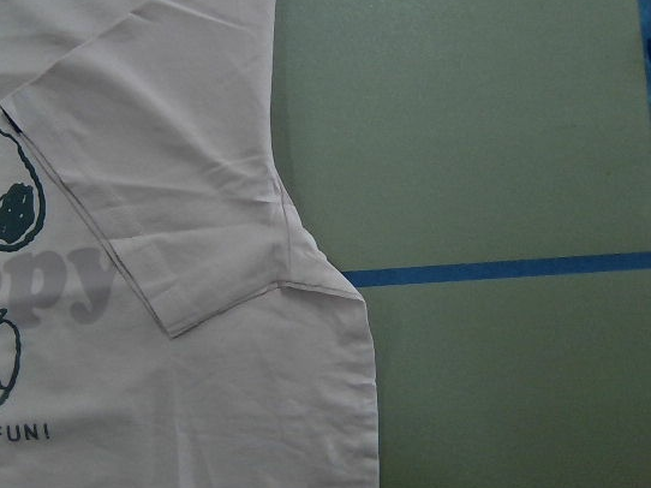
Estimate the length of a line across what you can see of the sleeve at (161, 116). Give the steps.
True size ≈ 19.3 cm
Endpoints: (137, 7), (205, 318)
Size in the image = √((205 - 137)² + (318 - 7)²) = 318 px
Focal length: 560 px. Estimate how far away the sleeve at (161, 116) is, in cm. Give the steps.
Distance = focal length · true size / size in the image = 560 · 19.3 / 318 = 34.0 cm
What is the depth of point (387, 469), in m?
0.32
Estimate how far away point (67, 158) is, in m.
0.33
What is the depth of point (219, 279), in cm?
32.3
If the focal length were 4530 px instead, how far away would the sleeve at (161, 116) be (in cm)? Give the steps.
Distance = focal length · true size / size in the image = 4530 · 19.3 / 318 = 274.9 cm
